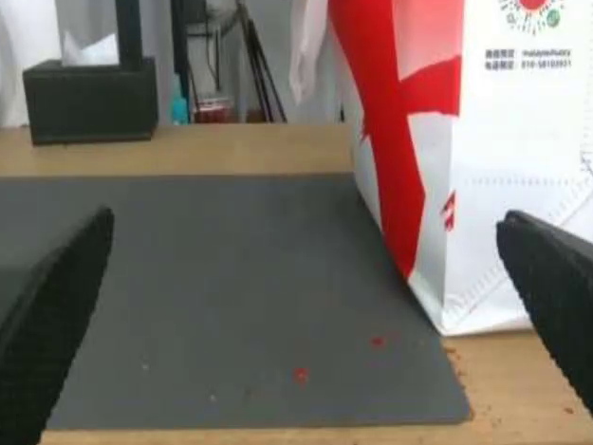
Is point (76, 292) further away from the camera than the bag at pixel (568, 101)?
no
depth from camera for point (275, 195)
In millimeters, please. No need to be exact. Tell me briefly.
Roughly 597 mm.
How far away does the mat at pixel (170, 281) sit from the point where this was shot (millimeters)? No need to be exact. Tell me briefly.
The camera is 414 mm from the mat at pixel (170, 281).
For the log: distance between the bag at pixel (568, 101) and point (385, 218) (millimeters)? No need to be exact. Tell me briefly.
Roughly 145 mm.
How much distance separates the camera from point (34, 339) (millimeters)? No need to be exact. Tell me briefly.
84 mm or so.
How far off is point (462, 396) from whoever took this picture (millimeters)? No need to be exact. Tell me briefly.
309 mm or so.
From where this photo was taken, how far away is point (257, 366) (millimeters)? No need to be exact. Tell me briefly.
The depth is 324 mm.
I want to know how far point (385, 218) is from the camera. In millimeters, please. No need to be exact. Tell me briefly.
Somewhere near 400 mm.
